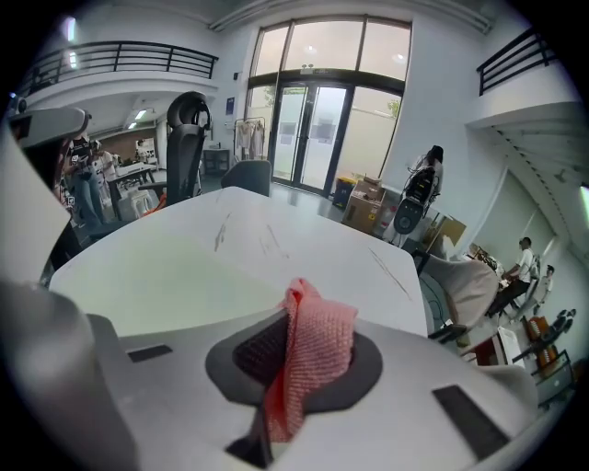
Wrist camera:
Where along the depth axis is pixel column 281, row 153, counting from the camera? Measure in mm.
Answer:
Approximately 3067 millimeters
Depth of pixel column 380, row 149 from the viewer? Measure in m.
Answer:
Approximately 2.184 meters
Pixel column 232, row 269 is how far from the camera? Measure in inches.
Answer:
Approximately 8.6 inches
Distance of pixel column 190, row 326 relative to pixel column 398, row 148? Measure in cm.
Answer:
Approximately 307.7 centimeters
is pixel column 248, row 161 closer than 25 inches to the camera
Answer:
No
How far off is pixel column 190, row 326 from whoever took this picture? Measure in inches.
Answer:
Approximately 5.3 inches
